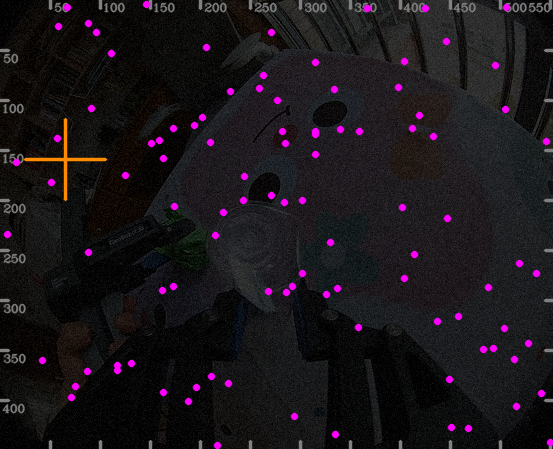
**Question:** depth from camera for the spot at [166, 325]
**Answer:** 22.9 centimeters

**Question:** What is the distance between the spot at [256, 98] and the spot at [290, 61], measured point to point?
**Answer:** 8.9 centimeters

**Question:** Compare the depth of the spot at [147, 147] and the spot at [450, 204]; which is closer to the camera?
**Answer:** The spot at [450, 204]

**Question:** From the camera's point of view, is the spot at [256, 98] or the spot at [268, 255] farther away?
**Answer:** The spot at [256, 98]

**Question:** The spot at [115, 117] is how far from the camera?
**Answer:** 106.9 centimeters

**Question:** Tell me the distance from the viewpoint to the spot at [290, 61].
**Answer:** 26.8 centimeters

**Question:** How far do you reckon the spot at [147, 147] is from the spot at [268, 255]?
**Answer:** 112.1 centimeters

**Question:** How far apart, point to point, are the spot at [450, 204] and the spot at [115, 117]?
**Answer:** 168.5 centimeters

